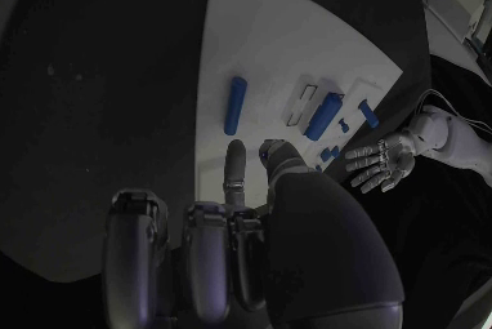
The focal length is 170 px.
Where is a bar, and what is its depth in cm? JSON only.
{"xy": [236, 102], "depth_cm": 14.3}
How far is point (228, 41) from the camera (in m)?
0.11
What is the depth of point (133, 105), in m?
0.11
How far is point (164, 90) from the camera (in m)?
0.12
